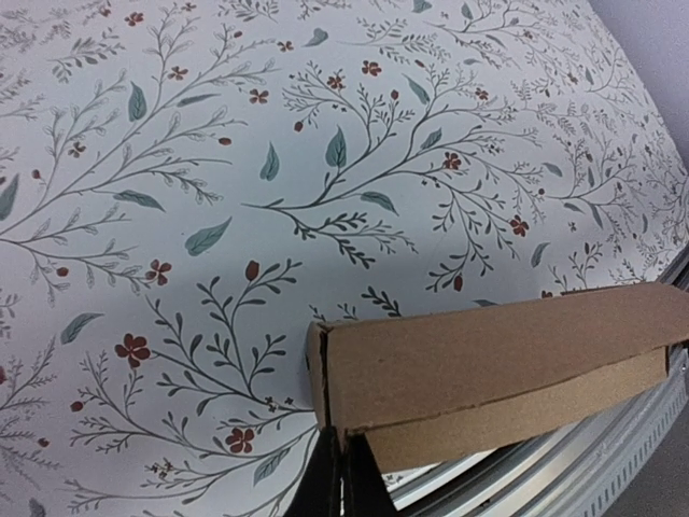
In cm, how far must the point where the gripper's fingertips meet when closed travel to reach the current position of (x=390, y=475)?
13.3

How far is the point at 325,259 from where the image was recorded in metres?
0.217

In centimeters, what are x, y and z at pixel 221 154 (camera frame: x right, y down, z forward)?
(-7.5, -6.1, 21.5)

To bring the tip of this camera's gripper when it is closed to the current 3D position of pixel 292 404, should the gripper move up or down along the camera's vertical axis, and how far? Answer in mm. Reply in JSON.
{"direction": "down", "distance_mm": 32}

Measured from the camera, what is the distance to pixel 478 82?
292 mm

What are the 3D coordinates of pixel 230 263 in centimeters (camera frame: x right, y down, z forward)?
(-6.2, 0.6, 20.2)

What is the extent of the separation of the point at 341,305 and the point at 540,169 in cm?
21.8

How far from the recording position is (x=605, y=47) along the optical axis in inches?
16.39

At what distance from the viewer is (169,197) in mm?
200

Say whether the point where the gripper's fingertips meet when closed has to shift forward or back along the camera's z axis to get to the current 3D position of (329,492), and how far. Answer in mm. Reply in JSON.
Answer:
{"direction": "back", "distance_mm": 31}

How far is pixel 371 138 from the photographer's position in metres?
0.246

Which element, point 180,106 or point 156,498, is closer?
point 156,498

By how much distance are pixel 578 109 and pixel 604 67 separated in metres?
0.167

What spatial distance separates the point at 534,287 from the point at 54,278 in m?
0.328

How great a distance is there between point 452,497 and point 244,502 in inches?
5.60

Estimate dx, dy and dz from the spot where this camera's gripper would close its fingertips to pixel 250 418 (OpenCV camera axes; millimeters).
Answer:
(-50, 38, 91)

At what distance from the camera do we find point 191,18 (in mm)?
233

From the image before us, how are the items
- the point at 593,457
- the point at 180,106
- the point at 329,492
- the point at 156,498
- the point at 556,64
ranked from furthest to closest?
the point at 556,64
the point at 593,457
the point at 180,106
the point at 156,498
the point at 329,492

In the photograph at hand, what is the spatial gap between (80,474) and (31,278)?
119 millimetres

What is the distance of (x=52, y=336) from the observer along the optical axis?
0.163m

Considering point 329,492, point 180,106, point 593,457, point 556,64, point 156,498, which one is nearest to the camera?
point 329,492

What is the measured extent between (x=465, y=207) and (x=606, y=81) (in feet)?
1.214

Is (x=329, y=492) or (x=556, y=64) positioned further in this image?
(x=556, y=64)

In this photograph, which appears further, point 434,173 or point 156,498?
point 434,173

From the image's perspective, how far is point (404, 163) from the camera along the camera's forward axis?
0.247 metres

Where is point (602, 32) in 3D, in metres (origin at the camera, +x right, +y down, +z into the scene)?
(0.440, -0.371, 0.432)

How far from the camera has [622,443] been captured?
0.808 ft
